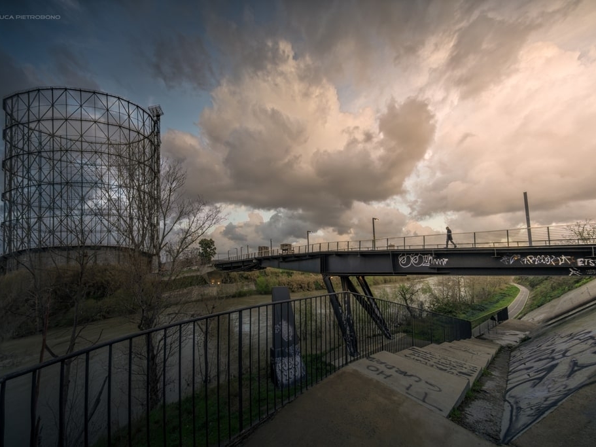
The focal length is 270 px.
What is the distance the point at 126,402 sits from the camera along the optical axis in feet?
39.8

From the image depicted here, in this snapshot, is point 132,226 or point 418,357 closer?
point 418,357

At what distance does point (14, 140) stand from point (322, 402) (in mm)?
51545

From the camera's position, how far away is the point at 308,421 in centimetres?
359

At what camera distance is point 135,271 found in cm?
996

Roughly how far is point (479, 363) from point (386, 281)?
5166 cm

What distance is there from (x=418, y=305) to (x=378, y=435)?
85.8 ft

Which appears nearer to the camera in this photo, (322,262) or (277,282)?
(322,262)

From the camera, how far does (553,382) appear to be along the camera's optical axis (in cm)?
581

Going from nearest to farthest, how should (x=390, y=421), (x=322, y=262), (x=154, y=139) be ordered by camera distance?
(x=390, y=421), (x=322, y=262), (x=154, y=139)

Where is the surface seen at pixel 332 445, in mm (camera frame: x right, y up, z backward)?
(410, -2623, -3152)

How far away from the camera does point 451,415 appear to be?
4.16 m

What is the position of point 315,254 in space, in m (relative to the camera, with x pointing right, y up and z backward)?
(1.33, -2.40, -20.18)

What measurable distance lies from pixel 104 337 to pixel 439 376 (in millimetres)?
21876

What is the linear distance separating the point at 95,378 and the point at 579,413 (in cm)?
1762

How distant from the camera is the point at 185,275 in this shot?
1315cm

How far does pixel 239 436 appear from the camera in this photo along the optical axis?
3473mm

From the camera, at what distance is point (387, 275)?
56.3 feet

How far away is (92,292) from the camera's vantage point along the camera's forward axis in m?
21.2

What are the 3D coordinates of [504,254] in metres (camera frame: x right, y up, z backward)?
(10.58, -1.59, -13.31)

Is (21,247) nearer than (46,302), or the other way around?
(46,302)

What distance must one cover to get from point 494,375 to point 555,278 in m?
42.6

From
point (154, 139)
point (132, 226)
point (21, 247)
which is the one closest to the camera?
point (132, 226)
